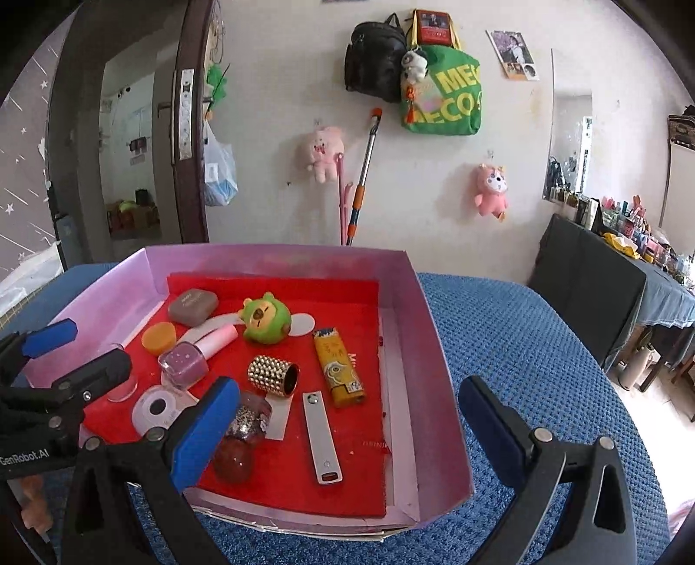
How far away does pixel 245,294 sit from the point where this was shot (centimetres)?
26.8cm
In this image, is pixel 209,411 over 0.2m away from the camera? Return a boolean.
false
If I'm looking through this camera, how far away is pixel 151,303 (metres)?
0.264m
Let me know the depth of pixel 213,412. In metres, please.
0.083m
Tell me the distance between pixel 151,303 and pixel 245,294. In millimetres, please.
133mm
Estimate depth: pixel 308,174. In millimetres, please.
1034mm
